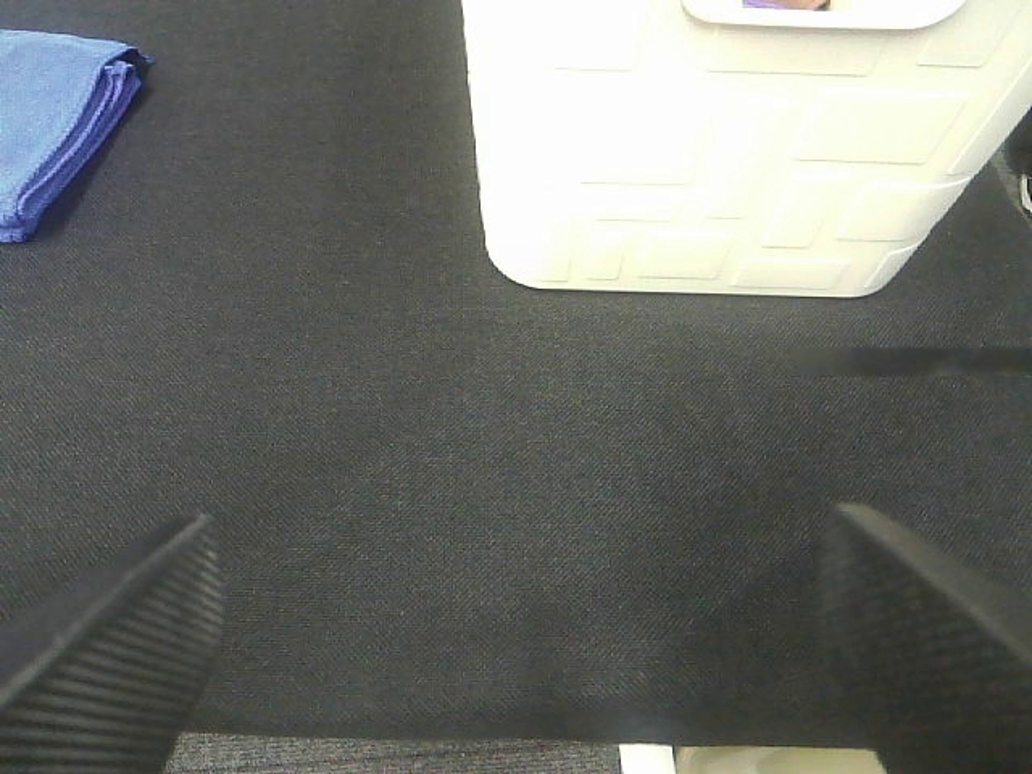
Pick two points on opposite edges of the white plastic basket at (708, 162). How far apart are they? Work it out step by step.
True size ≈ 20.6 cm
Opposite edges: (476, 149), (998, 149)
Apparent size = 998 − 476 = 522 px
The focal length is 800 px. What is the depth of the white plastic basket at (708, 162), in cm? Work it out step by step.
Distance from the camera = focal length × true size ÷ apparent size = 800 × 20.6 ÷ 522 = 31.6 cm
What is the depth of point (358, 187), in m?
0.461
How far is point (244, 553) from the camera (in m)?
0.340
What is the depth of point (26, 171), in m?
0.414
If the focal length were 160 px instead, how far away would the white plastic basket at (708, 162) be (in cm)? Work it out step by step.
Distance from the camera = focal length × true size ÷ apparent size = 160 × 20.6 ÷ 522 = 6.3 cm
